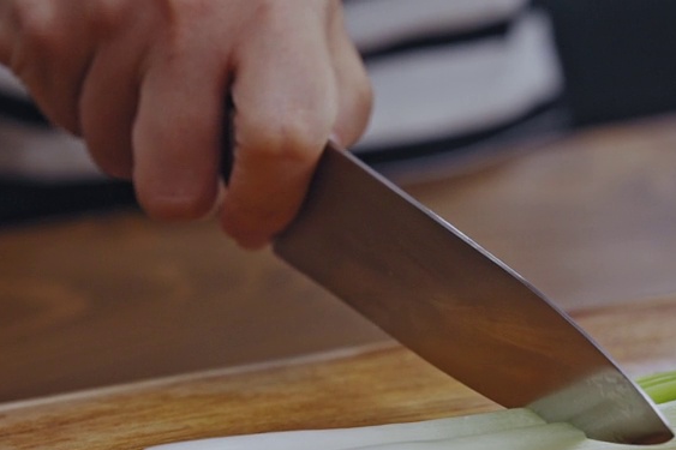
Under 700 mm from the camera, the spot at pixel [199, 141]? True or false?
false
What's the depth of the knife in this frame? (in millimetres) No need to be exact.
approximately 799 mm
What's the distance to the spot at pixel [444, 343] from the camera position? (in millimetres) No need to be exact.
approximately 819 mm
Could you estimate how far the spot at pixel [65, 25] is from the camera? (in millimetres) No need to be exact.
approximately 863 mm
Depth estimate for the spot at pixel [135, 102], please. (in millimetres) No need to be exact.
approximately 879 mm
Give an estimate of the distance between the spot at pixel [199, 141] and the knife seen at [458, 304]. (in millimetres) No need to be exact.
approximately 117 mm
